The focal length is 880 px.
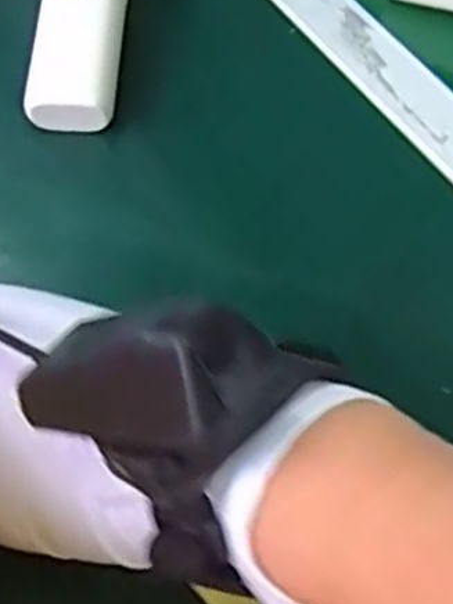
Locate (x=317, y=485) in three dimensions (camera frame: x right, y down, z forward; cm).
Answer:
(2.2, 4.3, 20.9)

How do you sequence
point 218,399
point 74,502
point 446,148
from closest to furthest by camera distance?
point 218,399 < point 74,502 < point 446,148

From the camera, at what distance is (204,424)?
7.68 inches

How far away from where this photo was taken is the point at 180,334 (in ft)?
0.615

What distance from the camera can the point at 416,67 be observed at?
0.478 meters

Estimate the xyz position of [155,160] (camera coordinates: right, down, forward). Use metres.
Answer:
(-0.037, -0.074, 0.459)

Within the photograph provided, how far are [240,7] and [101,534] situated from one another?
0.318m

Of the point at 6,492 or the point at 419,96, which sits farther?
the point at 419,96

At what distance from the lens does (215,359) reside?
0.636 feet

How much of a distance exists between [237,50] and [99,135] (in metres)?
0.093

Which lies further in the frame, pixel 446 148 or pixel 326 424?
pixel 446 148

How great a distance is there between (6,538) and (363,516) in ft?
0.467

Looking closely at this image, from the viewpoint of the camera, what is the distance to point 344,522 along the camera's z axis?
0.201m

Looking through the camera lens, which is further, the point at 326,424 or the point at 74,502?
the point at 74,502

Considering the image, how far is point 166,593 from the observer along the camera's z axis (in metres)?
0.313

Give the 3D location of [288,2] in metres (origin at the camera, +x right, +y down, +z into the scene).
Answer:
(0.036, -0.172, 0.496)

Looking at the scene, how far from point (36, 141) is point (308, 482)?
11.30 inches

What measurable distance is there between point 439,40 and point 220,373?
39.1 cm

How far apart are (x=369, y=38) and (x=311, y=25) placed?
0.110 ft

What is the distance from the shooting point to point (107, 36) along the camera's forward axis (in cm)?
44.1

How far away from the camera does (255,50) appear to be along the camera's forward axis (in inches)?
18.84

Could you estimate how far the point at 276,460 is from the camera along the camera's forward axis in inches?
8.52

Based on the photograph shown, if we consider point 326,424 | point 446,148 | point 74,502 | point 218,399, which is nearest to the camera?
point 218,399
